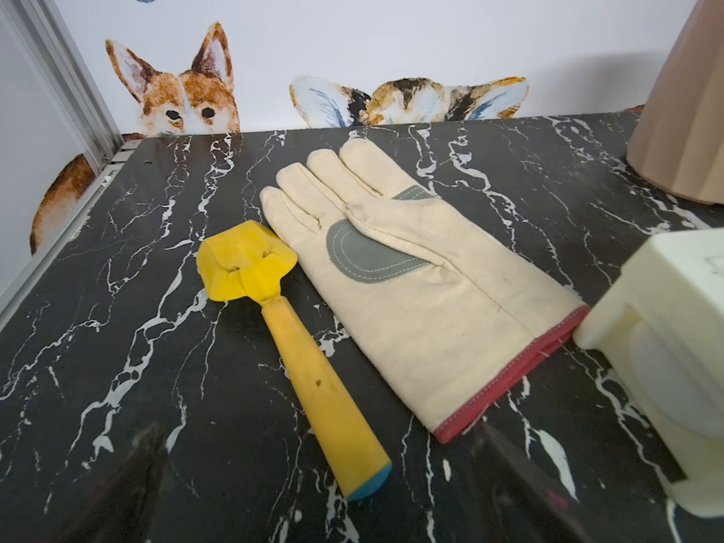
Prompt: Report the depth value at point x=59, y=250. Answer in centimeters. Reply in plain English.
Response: Point x=59, y=250 appears at a camera distance of 23.8 cm.

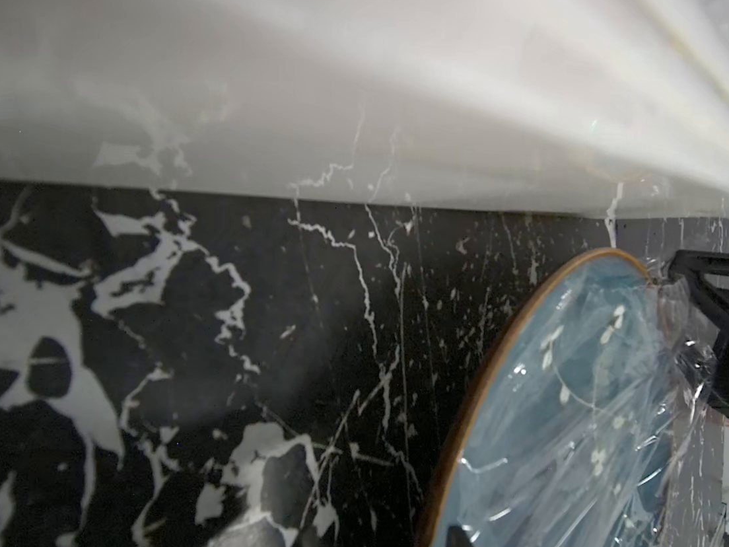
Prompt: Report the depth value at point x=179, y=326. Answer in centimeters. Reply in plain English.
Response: Point x=179, y=326 appears at a camera distance of 9.0 cm.

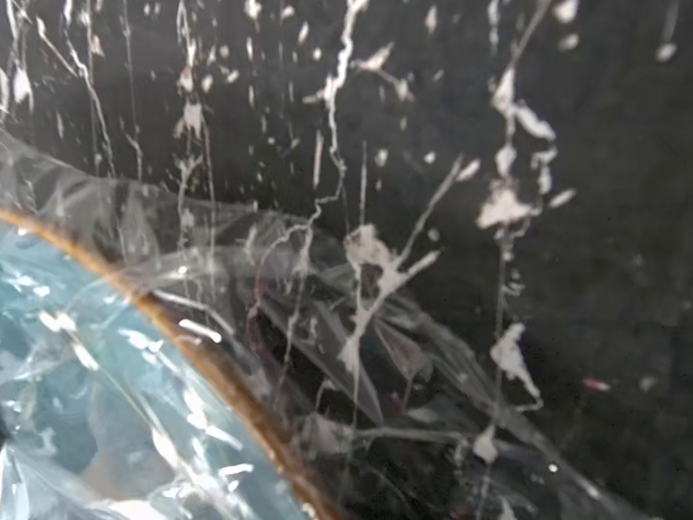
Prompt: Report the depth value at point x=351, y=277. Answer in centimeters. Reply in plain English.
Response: Point x=351, y=277 appears at a camera distance of 9.5 cm.

